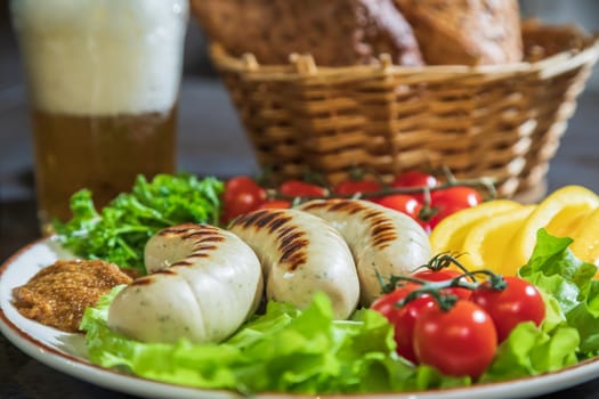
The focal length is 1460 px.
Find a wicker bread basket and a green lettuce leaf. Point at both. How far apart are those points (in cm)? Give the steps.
Wicker bread basket: at (415, 111), depth ~ 89.4 cm
Green lettuce leaf: at (273, 353), depth ~ 56.0 cm
Offset across the image ~ 13.9 cm
Depth offset = 89.4 - 56.0 = 33.4 cm
Total distance = sqrt(offset across the image**2 + depth offset**2) = sqrt(13.9**2 + 33.4**2) = 36.2 cm
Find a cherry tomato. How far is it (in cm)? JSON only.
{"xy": [456, 339], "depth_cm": 56.8}
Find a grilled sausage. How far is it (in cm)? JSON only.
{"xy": [189, 287], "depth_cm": 60.2}
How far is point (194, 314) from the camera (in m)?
0.60
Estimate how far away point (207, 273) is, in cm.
61.3
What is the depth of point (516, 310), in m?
0.60
